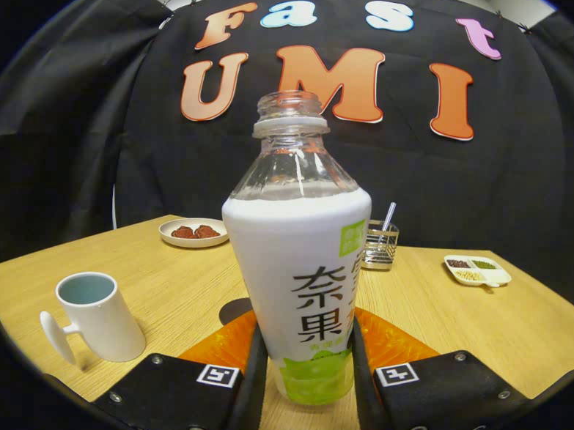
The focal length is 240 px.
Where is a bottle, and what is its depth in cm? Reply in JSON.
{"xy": [297, 258], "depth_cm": 7.5}
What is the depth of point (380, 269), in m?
0.430
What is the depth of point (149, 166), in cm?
77.9
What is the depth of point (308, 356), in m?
0.093
